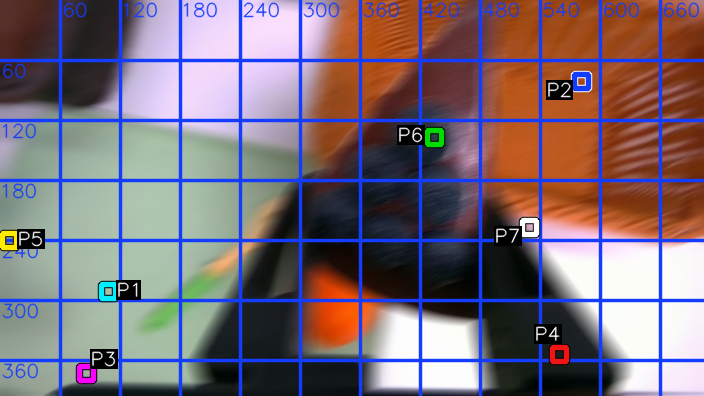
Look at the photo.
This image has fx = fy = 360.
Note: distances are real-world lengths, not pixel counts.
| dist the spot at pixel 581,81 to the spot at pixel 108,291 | 49.1 cm |
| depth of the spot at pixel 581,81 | 34.3 cm |
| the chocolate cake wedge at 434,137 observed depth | 9.9 cm |
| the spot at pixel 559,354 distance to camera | 7.2 cm |
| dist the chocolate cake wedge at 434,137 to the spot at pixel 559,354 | 5.9 cm |
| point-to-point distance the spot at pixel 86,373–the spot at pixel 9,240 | 14.8 cm |
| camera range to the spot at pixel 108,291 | 32.7 cm |
